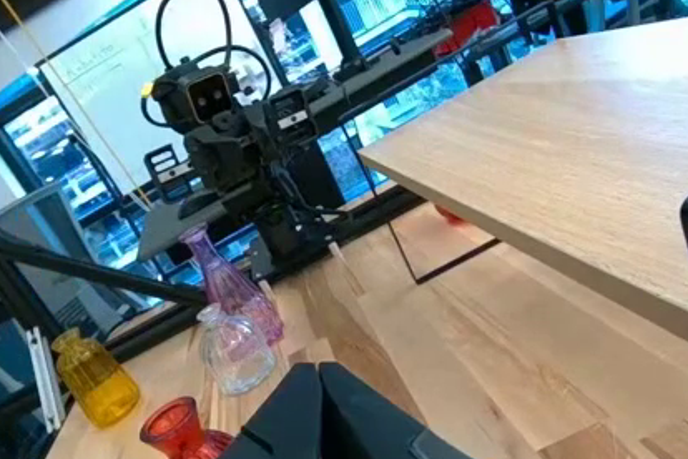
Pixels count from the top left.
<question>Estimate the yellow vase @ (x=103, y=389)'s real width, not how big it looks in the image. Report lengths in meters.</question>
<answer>I'd say 0.059 meters.</answer>
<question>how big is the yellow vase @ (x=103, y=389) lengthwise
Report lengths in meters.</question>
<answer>Somewhere around 0.117 meters.</answer>
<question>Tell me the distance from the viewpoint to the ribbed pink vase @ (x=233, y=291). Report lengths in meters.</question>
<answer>Close to 0.560 meters.</answer>
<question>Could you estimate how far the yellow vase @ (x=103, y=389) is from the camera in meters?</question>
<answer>It's roughly 0.609 meters from the lens.</answer>
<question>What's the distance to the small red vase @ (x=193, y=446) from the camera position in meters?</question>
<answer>Close to 0.309 meters.</answer>
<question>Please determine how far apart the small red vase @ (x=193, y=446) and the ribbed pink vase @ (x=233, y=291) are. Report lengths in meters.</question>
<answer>About 0.266 meters apart.</answer>
